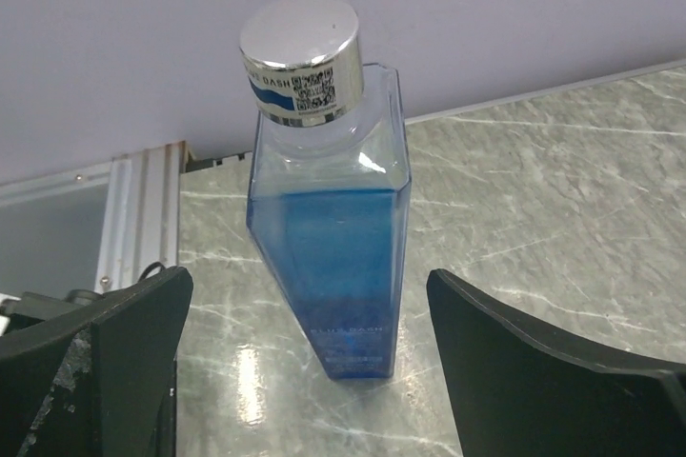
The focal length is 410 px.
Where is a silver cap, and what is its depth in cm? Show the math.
Location: (301, 32)
Endpoints: (246, 67), (360, 57)
Span in the image = √((360 − 246)² + (67 − 57)²) = 114 px
True span ≈ 3.1 cm
Distance from the camera = focal length × true span / span in the image = 410 × 3.1 / 114 = 11.1 cm
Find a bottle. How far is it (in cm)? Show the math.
Location: (330, 176)
Endpoints: (248, 192), (408, 186)
Span in the image = √((408 − 248)² + (192 − 186)²) = 160 px
True span ≈ 5.2 cm
Distance from the camera = focal length × true span / span in the image = 410 × 5.2 / 160 = 13.3 cm
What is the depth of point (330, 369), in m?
0.328
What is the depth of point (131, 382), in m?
0.109
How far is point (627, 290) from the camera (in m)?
0.369
